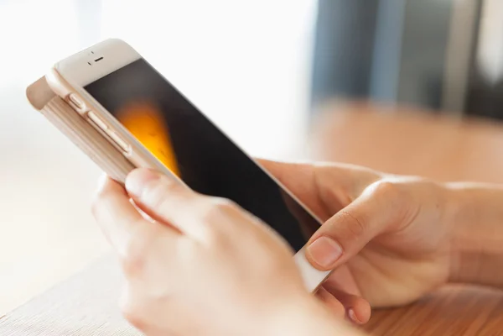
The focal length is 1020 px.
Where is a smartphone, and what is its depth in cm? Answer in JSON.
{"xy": [177, 139], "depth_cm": 40.8}
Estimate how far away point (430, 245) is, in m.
0.446
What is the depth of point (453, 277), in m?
0.451
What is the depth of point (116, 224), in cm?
35.8
